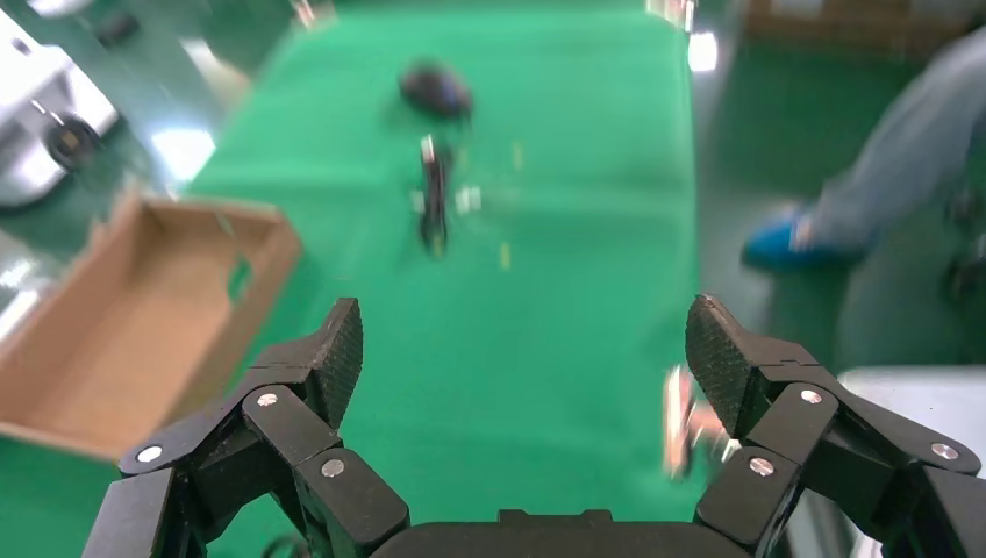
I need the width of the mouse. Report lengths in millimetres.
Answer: About 61 mm
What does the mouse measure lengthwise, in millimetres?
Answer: About 92 mm
